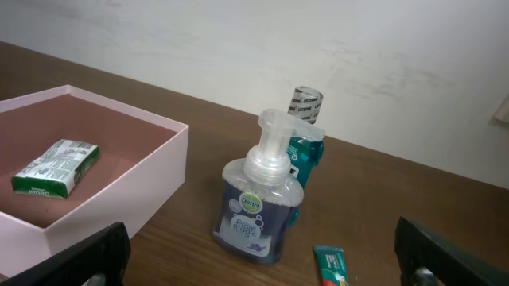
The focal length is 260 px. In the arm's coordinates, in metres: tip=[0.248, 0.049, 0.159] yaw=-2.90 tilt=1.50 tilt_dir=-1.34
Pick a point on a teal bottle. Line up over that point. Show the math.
Teal bottle: pixel (306, 143)
Spot straight below the gripper: below the image
Gap right in the image ≈ 0.067 m
Gap up in the image ≈ 0.175 m
Image right, in the arm's axes = (cos(yaw), sin(yaw)) = (cos(-2.90), sin(-2.90)) = (-0.971, -0.239)
Image up, in the arm's axes = (-sin(yaw), cos(yaw)) = (0.239, -0.971)
Move = gap right × image right + gap up × image up = 0.067 × (-0.971, -0.239) + 0.175 × (0.239, -0.971) = (-0.023, -0.186) m
Target = tip + move = (0.248, 0.049) + (-0.023, -0.186) = (0.225, -0.137) m
Length of the move = √((-0.023)² + (-0.186)²) = 0.187 m
Lined up before the move (within 0.02 m)? 0.187 ≥ 0.02, so no
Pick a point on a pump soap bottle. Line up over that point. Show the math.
Pump soap bottle: pixel (258, 199)
Spot straight below the gripper: below the image
Gap right in the image ≈ 0.023 m
Gap up in the image ≈ 0.117 m
Image right, in the arm's axes = (cos(yaw), sin(yaw)) = (cos(-2.90), sin(-2.90)) = (-0.971, -0.239)
Image up, in the arm's axes = (-sin(yaw), cos(yaw)) = (0.239, -0.971)
Move = gap right × image right + gap up × image up = 0.023 × (-0.971, -0.239) + 0.117 × (0.239, -0.971) = (0.006, -0.119) m
Target = tip + move = (0.248, 0.049) + (0.006, -0.119) = (0.254, -0.070) m
Length of the move = √(0.006² + (-0.119)²) = 0.119 m
Lined up before the move (within 0.02 m)? 0.119 ≥ 0.02, so no
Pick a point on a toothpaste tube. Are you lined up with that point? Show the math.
Toothpaste tube: pixel (330, 266)
Spot straight below the gripper: below the image
Gap right in the image ≈ 0.119 m
Gap up in the image ≈ 0.116 m
Image right, in the arm's axes = (cos(yaw), sin(yaw)) = (cos(-2.90), sin(-2.90)) = (-0.971, -0.239)
Image up, in the arm's axes = (-sin(yaw), cos(yaw)) = (0.239, -0.971)
Move = gap right × image right + gap up × image up = 0.119 × (-0.971, -0.239) + 0.116 × (0.239, -0.971) = (-0.088, -0.141) m
Target = tip + move = (0.248, 0.049) + (-0.088, -0.141) = (0.160, -0.092) m
Length of the move = √((-0.088)² + (-0.141)²) = 0.166 m
Lined up (within 0.02 m)? 0.166 ≥ 0.02, so no
